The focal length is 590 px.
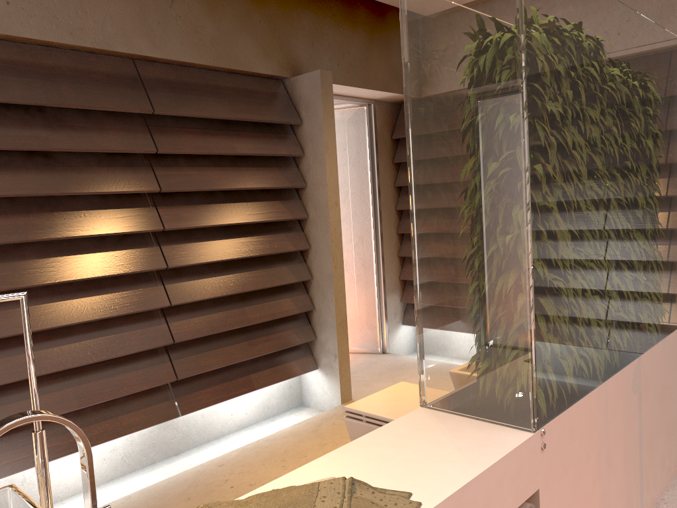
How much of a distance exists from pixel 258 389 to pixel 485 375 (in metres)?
2.24

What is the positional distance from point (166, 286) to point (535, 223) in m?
2.03

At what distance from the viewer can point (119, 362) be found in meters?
2.81

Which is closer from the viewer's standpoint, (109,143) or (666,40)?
(666,40)

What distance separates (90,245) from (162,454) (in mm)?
1181

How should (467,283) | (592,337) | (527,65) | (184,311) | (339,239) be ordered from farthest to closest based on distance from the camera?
(339,239), (184,311), (592,337), (467,283), (527,65)

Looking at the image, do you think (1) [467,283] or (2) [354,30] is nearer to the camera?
(1) [467,283]

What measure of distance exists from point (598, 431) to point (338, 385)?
1.96 m

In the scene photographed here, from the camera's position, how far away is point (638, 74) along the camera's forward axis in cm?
202

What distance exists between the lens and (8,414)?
7.91 feet

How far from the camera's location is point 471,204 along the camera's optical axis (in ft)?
5.02

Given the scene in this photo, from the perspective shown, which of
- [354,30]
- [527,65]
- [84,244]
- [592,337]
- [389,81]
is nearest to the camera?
[527,65]

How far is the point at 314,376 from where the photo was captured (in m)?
3.71

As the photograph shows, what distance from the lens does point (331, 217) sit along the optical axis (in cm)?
349

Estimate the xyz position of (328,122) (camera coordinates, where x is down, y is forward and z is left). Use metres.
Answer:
(-0.78, 3.46, 0.06)

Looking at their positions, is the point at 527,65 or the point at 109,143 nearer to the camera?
the point at 527,65

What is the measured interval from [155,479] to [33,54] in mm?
2046

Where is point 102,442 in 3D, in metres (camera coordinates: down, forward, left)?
(0.86, 2.67, 1.07)

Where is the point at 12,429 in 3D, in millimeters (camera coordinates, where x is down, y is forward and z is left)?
(742, 2478, 1376)

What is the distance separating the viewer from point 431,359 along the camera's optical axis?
167 cm

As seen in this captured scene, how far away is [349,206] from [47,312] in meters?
2.61

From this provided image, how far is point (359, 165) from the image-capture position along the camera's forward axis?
181 inches

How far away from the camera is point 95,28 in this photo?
8.86 ft
